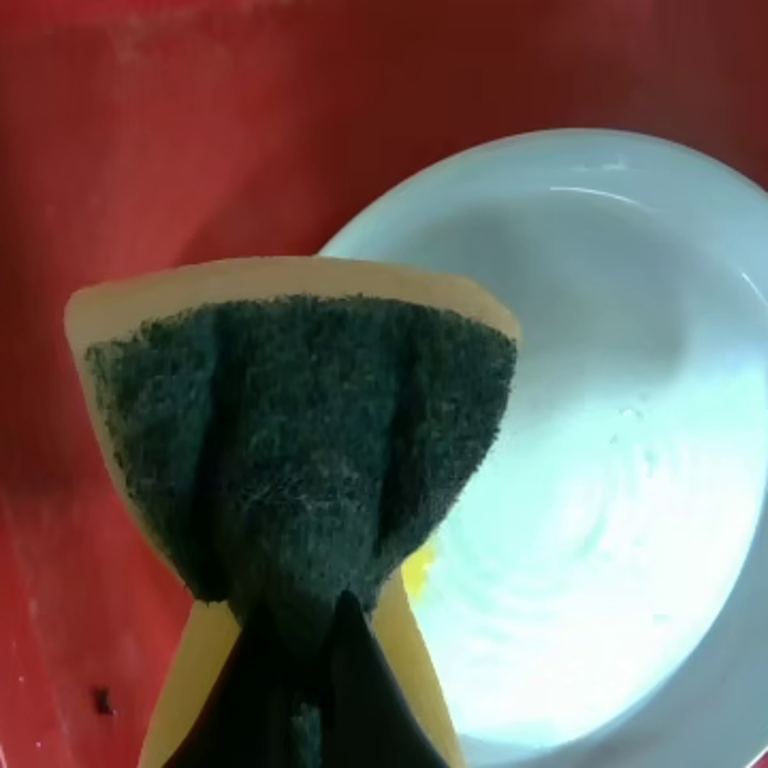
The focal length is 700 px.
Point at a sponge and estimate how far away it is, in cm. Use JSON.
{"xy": [295, 376], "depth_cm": 8.5}
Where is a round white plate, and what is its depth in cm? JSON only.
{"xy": [649, 551], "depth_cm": 20.1}
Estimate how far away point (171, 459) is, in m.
0.085
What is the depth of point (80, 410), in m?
0.165
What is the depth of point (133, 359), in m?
0.083
